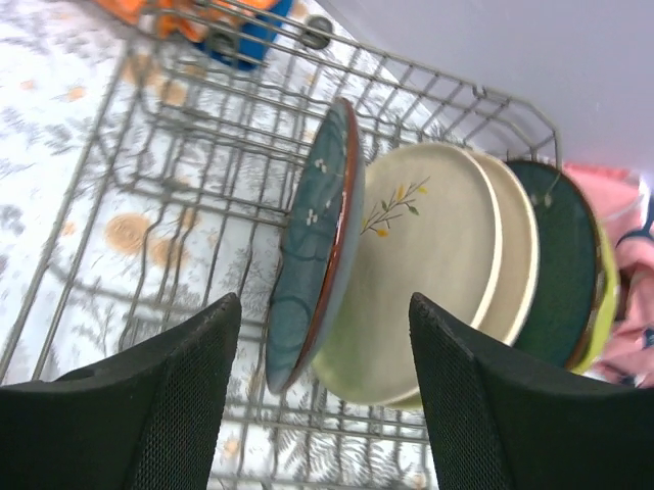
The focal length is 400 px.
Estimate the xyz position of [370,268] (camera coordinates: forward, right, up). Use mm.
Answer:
(328, 35, -16)

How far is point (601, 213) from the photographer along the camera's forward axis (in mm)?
418

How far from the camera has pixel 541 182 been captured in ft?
0.965

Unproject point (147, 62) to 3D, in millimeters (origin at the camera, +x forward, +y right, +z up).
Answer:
(424, -192, 199)

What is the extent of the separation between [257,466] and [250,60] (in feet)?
1.320

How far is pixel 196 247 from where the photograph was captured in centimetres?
38.3

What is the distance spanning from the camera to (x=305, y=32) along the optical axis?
0.378m

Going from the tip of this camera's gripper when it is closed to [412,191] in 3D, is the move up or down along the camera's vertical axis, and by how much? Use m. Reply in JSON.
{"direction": "up", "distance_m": 0.066}

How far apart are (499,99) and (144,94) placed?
1.289 feet

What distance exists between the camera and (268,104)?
1.475 ft

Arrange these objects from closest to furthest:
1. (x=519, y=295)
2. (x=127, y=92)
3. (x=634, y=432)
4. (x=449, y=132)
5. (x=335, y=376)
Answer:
(x=634, y=432) → (x=519, y=295) → (x=335, y=376) → (x=127, y=92) → (x=449, y=132)

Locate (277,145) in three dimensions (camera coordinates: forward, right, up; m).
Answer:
(0.438, -0.054, 0.114)

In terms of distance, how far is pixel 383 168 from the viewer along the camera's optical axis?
35.8cm

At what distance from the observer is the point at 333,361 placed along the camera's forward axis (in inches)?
12.70

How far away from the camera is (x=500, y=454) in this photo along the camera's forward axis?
0.070 m

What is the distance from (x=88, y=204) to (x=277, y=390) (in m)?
0.258

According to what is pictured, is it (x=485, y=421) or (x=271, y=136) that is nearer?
(x=485, y=421)

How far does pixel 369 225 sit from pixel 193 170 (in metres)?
0.189

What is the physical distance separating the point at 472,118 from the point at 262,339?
1.217 ft

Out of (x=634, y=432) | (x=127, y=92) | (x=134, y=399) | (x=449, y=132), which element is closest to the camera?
(x=634, y=432)

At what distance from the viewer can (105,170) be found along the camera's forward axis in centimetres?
38.0

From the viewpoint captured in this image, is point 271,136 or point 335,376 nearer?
point 335,376

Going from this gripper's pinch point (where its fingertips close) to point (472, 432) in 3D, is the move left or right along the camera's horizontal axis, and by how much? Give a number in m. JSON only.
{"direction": "right", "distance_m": 0.032}

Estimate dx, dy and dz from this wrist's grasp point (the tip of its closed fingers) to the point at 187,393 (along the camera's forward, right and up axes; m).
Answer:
(-0.056, -0.031, -0.015)

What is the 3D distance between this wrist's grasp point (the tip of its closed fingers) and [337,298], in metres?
0.061

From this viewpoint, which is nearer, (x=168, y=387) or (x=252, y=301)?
(x=168, y=387)

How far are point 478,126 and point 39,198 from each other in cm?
48.6
